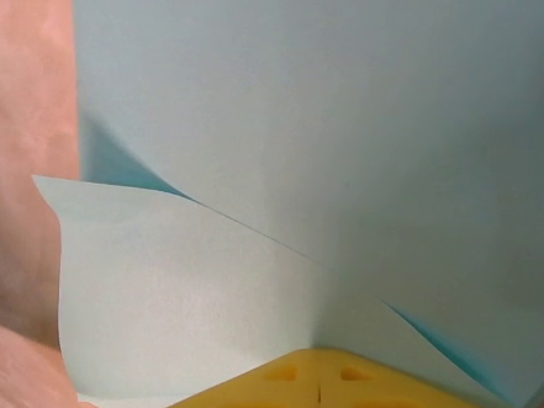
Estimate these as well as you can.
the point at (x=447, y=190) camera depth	6.2 cm
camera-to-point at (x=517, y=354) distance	6.8 cm
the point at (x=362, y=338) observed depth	8.1 cm
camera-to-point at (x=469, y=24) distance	5.4 cm
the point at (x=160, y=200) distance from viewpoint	9.5 cm
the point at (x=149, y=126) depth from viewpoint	8.9 cm
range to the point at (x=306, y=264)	8.1 cm
